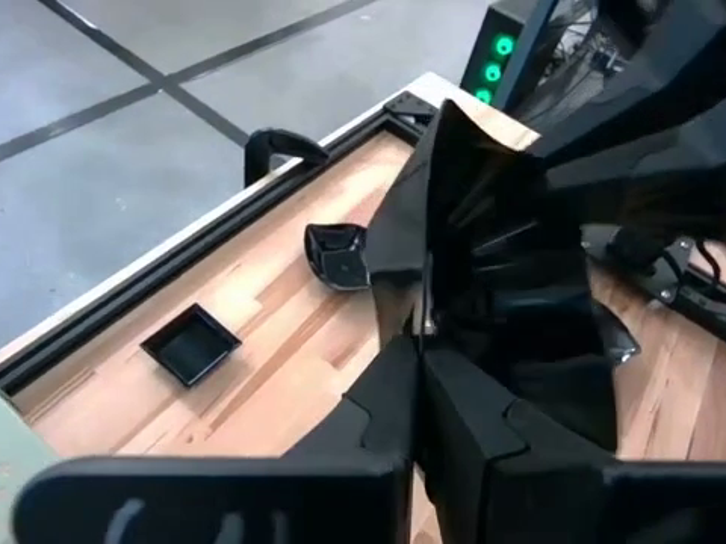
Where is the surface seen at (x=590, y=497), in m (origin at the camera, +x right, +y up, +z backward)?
(0.019, -0.018, -0.039)

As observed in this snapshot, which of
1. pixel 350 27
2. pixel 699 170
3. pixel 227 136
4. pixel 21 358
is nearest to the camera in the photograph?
pixel 699 170

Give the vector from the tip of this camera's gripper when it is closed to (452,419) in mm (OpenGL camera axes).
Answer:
(1, -2, 35)

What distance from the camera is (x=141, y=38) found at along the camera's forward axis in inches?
87.49

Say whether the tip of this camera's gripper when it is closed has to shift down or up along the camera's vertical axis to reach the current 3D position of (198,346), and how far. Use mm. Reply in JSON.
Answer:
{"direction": "down", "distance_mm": 47}

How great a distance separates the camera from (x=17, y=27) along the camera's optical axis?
2.107 meters

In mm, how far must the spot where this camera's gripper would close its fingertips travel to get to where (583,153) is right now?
94

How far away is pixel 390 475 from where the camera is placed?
0.113ft

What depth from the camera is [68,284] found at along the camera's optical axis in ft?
4.647

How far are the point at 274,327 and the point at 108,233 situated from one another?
130.0 cm

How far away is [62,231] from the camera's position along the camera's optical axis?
1524 millimetres

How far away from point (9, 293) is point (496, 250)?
62.44 inches

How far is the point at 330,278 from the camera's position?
0.499m

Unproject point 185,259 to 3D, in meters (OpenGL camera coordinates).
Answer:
(-0.176, 0.013, -0.491)

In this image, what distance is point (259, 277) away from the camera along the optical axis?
0.506 meters

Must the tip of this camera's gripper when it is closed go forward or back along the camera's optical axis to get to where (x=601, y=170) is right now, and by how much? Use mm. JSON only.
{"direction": "forward", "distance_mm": 35}

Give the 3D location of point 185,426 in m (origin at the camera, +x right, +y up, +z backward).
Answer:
(-0.146, -0.127, -0.404)

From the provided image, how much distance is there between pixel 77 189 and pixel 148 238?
31.8cm

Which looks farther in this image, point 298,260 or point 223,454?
point 298,260

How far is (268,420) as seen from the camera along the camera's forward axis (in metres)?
0.419

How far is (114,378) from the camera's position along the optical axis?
418mm

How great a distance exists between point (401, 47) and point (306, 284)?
7.928ft

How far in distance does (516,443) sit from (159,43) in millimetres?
2577

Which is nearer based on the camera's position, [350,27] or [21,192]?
[21,192]

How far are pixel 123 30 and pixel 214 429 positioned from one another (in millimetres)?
2391

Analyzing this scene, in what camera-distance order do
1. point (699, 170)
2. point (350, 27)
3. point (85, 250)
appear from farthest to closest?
point (350, 27), point (85, 250), point (699, 170)
